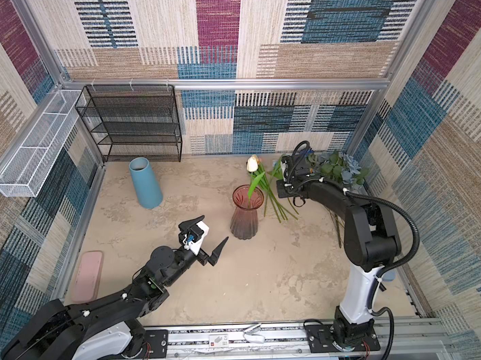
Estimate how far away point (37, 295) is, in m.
0.81
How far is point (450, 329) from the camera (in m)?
0.76
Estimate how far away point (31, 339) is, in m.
0.43
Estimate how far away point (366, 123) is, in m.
1.13
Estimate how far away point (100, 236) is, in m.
0.97
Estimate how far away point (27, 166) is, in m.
0.73
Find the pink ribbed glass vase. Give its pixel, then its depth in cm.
(245, 226), 102.2 cm
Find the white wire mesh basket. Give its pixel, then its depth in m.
(20, 177), 0.707 m
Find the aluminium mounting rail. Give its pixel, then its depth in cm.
(418, 341), 75.8 cm
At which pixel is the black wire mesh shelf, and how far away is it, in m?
(127, 122), 1.124 m
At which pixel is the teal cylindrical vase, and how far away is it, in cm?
(147, 191), 97.4 cm
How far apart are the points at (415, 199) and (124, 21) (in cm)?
111.6
